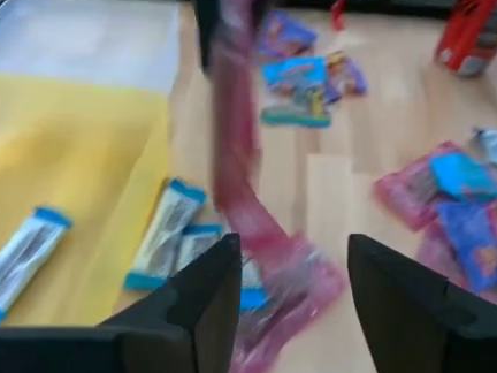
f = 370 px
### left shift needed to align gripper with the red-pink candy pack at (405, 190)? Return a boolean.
False

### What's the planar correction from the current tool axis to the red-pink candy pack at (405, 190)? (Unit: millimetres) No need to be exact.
Right: 117 mm and down: 63 mm.

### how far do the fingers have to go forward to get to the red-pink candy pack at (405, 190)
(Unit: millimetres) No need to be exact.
213 mm.

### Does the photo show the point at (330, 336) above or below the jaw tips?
Below.

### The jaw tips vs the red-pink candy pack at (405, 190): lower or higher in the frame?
Lower.

